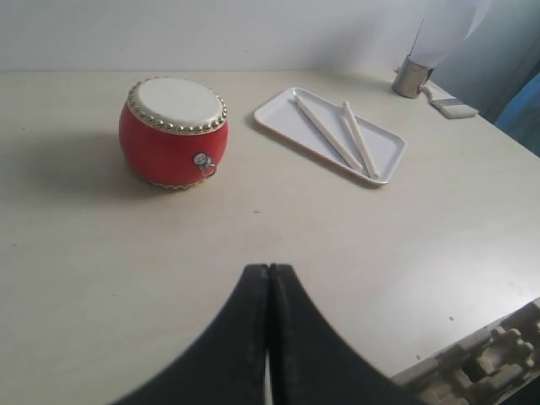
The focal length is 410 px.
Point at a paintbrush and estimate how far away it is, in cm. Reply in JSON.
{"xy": [447, 103], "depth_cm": 96.4}
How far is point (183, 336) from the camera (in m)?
0.389
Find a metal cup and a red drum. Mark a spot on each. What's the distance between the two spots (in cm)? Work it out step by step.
Metal cup: at (411, 76), depth ≈ 91.7 cm
Red drum: at (175, 130), depth ≈ 46.8 cm
Gap in the image plane ≈ 45.4 cm
Depth gap = 91.7 - 46.8 = 44.9 cm
Straight-line distance = sqrt(gap in the image plane^2 + depth gap^2) = sqrt(45.4^2 + 44.9^2) = 63.9 cm
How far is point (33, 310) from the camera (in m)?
0.374
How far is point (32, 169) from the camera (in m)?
0.499
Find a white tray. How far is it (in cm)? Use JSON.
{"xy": [278, 121], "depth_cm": 73.4}
